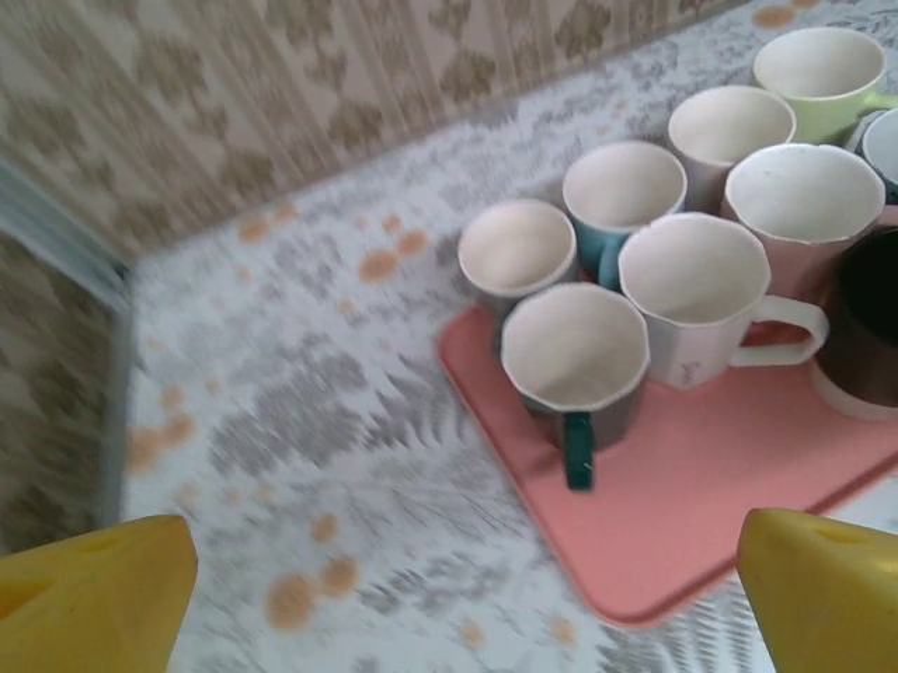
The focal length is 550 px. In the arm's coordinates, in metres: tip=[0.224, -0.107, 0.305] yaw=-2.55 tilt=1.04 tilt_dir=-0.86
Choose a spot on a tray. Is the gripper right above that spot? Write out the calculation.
Tray: pixel (734, 445)
Spot straight below the gripper: (563, 645)
Offset right in the picture ≈ 0.129 m
Offset up in the picture ≈ 0.115 m
Picture right, in the arm's axes = (cos(yaw), sin(yaw)) = (cos(-2.55), sin(-2.55)) = (-0.830, -0.558)
Picture up, in the arm's axes = (-sin(yaw), cos(yaw)) = (0.558, -0.830)
Move = offset right × picture right + offset up × picture up = 0.129 × (-0.830, -0.558) + 0.115 × (0.558, -0.830) = (-0.043, -0.167) m
Target = tip + move = (0.224, -0.107) + (-0.043, -0.167) = (0.181, -0.274) m
Length of the move = √((-0.043)² + (-0.167)²) = 0.172 m
Lined up (within 0.02 m)? 0.172 ≥ 0.02, so no
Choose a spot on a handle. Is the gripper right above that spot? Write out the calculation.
Handle: pixel (578, 424)
Spot straight below the gripper: (563, 645)
Offset right in the picture ≈ 0.026 m
Offset up in the picture ≈ 0.099 m
Picture right, in the arm's axes = (cos(yaw), sin(yaw)) = (cos(-2.55), sin(-2.55)) = (-0.830, -0.558)
Picture up, in the arm's axes = (-sin(yaw), cos(yaw)) = (0.558, -0.830)
Move = offset right × picture right + offset up × picture up = 0.026 × (-0.830, -0.558) + 0.099 × (0.558, -0.830) = (0.034, -0.097) m
Target = tip + move = (0.224, -0.107) + (0.034, -0.097) = (0.258, -0.204) m
Length of the move = √(0.034² + (-0.097)²) = 0.103 m
Lined up (within 0.02 m)? 0.103 ≥ 0.02, so no
